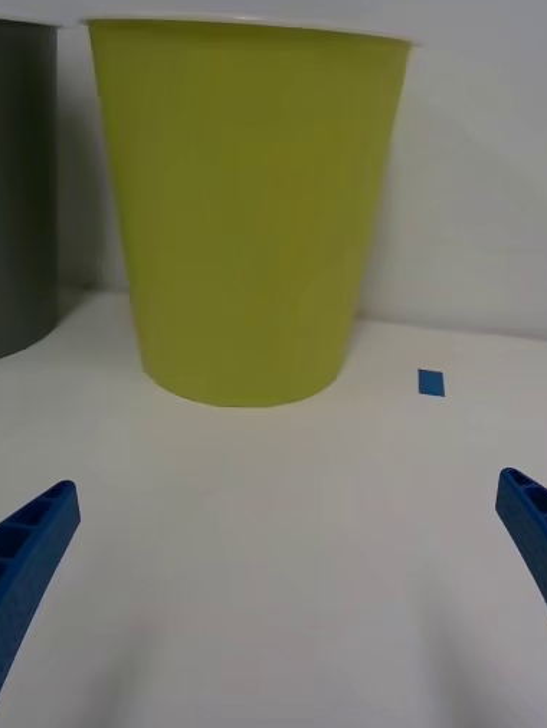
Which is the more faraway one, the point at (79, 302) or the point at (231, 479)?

the point at (79, 302)

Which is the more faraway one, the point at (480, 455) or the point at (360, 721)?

the point at (480, 455)

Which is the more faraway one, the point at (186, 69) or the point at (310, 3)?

the point at (310, 3)

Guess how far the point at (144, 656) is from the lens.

0.226 m

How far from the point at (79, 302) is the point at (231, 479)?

0.284 m

